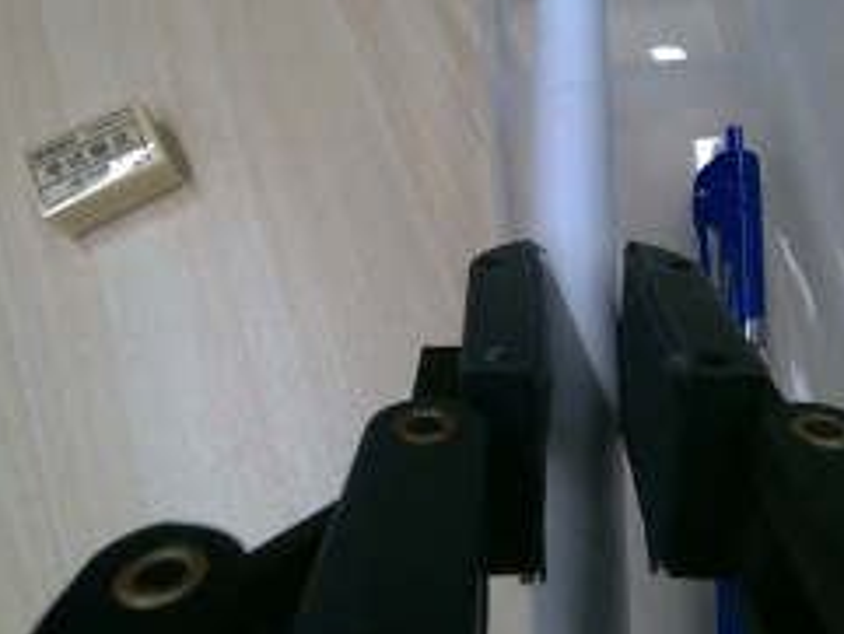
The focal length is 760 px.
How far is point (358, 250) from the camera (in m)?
0.191
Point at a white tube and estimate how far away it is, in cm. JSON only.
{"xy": [579, 611], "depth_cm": 8.2}
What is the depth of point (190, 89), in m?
0.211
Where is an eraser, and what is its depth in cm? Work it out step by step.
Pixel: (103, 169)
Edge pixels: (38, 200), (161, 140)
Apparent span = √((161 − 38)² + (200 − 140)²) = 137 px
Physical span ≈ 3.2 cm
Distance from the camera = focal length × physical span ÷ apparent span = 760 × 3.2 ÷ 137 = 17.8 cm
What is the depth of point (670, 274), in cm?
8.9
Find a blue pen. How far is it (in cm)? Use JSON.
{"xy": [730, 180], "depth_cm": 18.4}
